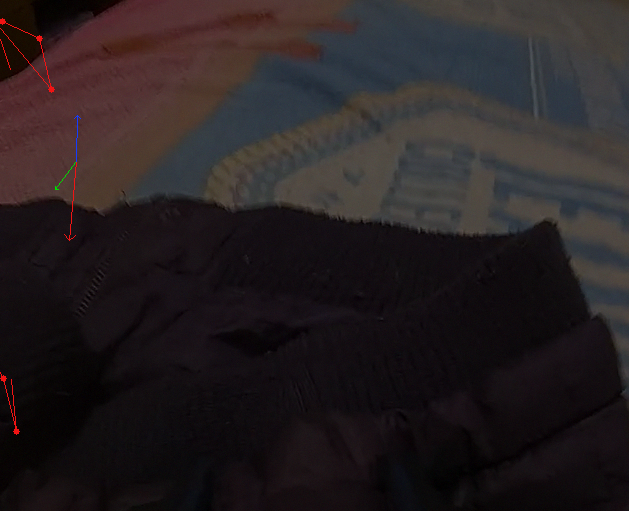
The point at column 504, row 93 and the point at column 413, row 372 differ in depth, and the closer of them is the point at column 413, row 372.
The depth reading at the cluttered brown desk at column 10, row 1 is 124.7 cm.
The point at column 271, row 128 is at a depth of 37.6 cm.
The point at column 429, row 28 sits 53.4 cm from the camera.
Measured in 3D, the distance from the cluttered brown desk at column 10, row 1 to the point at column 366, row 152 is 157.1 cm.
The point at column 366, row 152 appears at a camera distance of 34.2 cm.
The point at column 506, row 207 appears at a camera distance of 28.8 cm.
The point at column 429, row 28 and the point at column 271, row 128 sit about 28.8 cm from each other.
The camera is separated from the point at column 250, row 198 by 31.6 cm.
